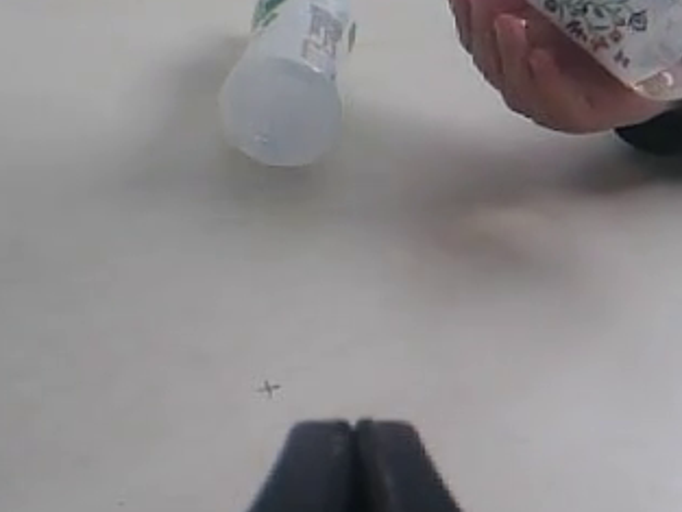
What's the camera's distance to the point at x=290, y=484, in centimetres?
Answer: About 10.1cm
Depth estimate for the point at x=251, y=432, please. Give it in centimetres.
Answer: About 40.9cm
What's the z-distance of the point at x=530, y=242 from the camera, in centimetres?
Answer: About 53.8cm
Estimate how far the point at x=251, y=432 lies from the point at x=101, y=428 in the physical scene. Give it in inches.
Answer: About 2.2in
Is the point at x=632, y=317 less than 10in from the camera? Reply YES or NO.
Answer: NO
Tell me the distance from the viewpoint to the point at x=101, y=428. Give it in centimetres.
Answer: About 40.1cm
